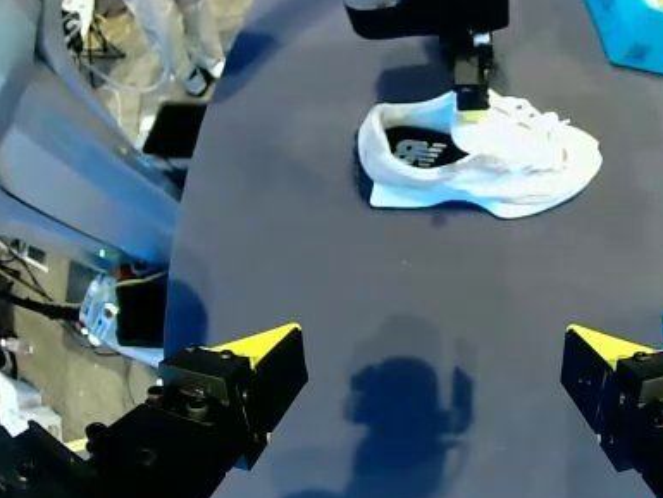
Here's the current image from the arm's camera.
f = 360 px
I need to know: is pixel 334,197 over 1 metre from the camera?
Nope.
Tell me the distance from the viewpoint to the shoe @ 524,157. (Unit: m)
Roughly 0.306 metres.
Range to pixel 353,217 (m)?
Roughly 0.428 metres.
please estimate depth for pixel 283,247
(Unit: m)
Roughly 0.438 metres.
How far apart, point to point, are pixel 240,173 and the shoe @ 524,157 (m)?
Roughly 0.355 metres.
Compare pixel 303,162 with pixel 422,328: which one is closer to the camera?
Pixel 422,328.
